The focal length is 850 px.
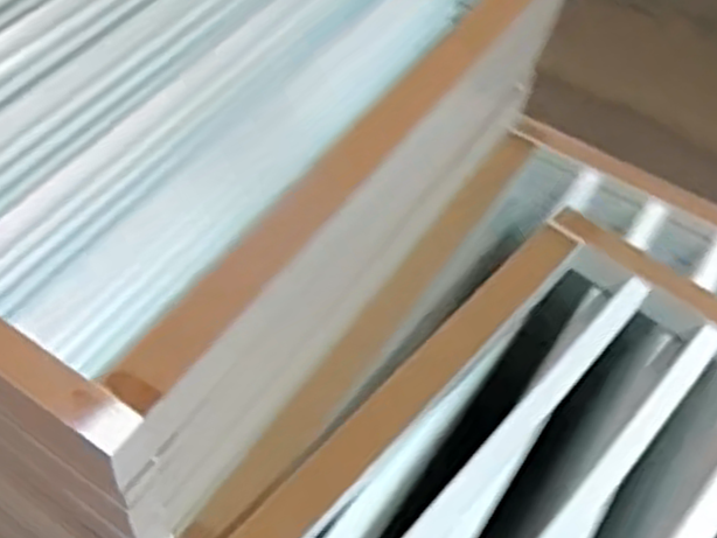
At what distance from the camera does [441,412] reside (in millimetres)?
719

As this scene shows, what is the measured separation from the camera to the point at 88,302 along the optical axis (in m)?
0.756

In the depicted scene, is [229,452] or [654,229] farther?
[654,229]

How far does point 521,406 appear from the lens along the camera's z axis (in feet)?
2.215

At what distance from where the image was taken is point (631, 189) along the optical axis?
90.5 centimetres

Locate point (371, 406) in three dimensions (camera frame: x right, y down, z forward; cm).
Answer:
(0.9, 10.2, 63.1)

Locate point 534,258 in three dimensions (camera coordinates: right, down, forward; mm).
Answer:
(151, -8, 771)

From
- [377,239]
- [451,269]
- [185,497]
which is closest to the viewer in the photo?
[185,497]

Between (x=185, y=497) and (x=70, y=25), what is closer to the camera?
(x=185, y=497)

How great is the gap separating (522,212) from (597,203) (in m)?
0.097

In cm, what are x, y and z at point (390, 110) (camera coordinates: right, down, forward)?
(2.1, -11.4, 62.7)

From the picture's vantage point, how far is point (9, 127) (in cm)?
65.9

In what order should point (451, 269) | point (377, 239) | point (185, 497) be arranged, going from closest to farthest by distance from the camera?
point (185, 497) < point (377, 239) < point (451, 269)

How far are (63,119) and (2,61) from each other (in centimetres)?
7.1

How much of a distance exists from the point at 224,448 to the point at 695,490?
0.359 m

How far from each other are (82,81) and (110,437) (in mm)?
364

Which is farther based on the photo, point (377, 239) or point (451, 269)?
point (451, 269)

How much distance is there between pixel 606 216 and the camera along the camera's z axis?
910 mm

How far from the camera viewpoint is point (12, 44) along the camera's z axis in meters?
0.667

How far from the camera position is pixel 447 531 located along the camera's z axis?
0.618 metres

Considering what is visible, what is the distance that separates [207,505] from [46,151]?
30.0cm

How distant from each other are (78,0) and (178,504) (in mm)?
436

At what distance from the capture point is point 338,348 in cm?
70.8
